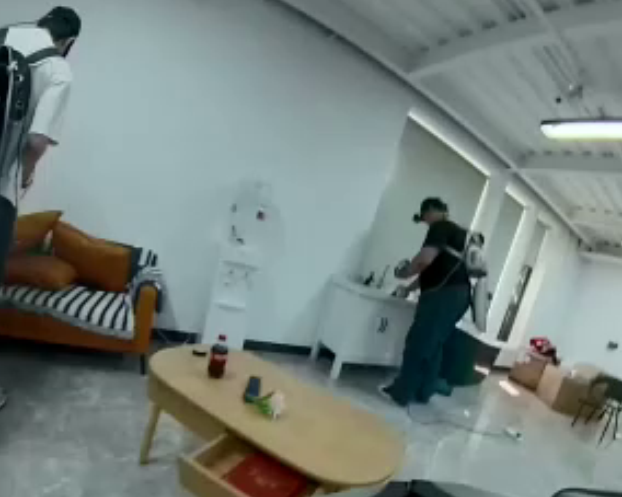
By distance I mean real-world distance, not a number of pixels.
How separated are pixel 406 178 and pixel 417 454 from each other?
2598 millimetres

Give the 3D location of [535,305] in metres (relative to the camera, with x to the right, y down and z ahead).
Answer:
(3.566, 0.810, 4.432)

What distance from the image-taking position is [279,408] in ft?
3.294

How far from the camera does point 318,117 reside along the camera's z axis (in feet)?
9.256

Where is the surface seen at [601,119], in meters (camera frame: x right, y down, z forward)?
(2.016, -1.101, 1.829)

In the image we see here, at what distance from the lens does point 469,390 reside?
119.68 inches

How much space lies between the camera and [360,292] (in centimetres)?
261.5

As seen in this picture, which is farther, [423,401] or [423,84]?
[423,84]

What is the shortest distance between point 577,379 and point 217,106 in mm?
4600

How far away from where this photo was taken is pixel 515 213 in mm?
4180

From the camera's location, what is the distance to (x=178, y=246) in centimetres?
254.0

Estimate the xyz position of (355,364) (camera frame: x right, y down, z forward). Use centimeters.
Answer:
(40.3, 112.5, 308.2)

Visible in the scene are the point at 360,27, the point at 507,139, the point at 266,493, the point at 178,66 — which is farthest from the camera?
the point at 507,139

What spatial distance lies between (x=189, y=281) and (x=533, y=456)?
297.7 cm

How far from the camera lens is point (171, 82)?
2382 millimetres

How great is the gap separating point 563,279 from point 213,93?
565.9cm

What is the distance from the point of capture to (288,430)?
3.103 feet

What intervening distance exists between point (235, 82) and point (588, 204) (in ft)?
15.724

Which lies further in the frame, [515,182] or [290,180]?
[515,182]

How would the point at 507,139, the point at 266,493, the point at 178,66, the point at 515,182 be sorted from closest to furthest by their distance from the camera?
1. the point at 266,493
2. the point at 178,66
3. the point at 507,139
4. the point at 515,182

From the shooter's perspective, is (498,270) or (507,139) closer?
(507,139)

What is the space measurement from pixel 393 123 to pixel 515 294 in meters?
3.344

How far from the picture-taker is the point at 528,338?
4.457m
